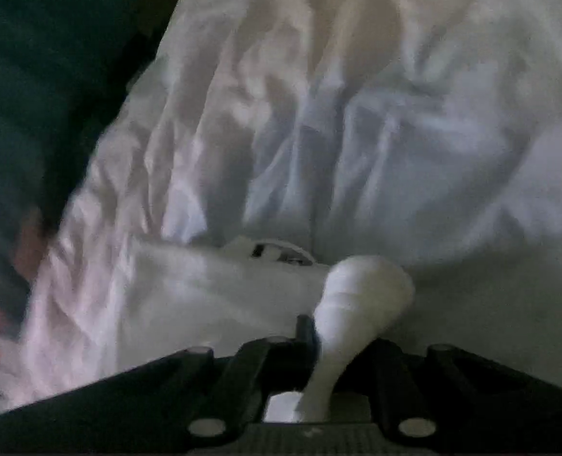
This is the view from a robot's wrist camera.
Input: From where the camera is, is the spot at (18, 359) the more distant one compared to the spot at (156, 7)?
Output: Nope.
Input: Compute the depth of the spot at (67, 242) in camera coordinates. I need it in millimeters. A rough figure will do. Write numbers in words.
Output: Four hundred twenty-one millimetres.
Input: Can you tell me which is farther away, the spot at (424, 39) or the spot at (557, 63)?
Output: The spot at (424, 39).
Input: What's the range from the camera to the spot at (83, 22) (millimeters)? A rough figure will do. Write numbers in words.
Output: One thousand one hundred eighty-one millimetres.
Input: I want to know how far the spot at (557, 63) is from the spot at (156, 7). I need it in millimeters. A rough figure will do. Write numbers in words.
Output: One thousand three hundred ninety-two millimetres.
